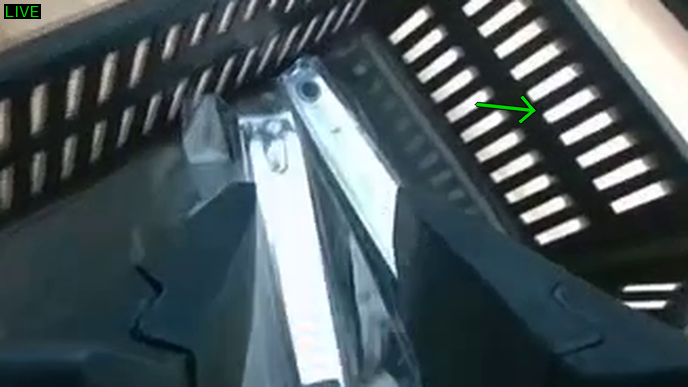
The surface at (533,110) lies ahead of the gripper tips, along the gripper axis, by 0.07 meters.
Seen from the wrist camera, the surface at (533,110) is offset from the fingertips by 0.06 meters right.
